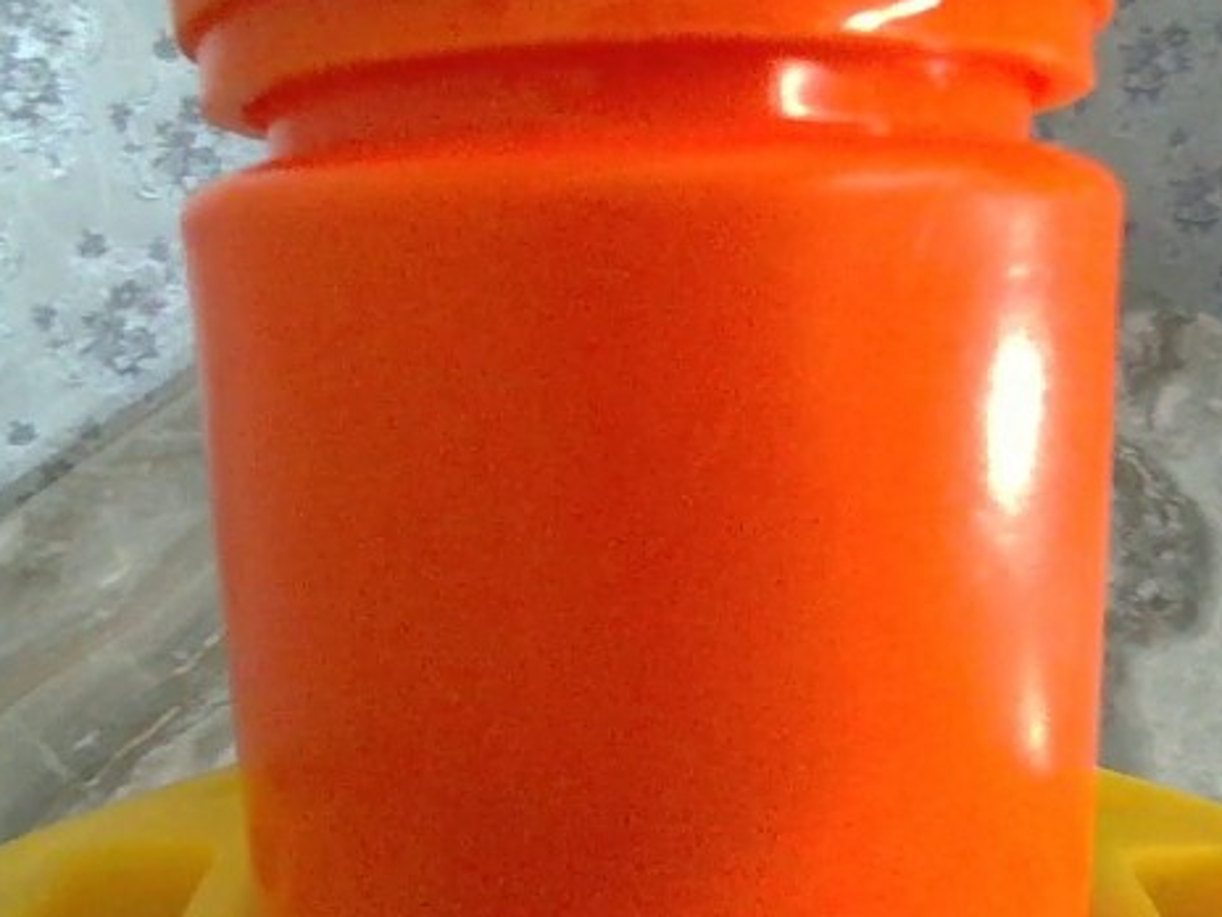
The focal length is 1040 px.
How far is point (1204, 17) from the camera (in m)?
0.550
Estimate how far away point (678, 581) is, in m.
0.047
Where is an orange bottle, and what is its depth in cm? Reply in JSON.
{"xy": [651, 573], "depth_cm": 4.7}
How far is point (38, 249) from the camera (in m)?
0.405
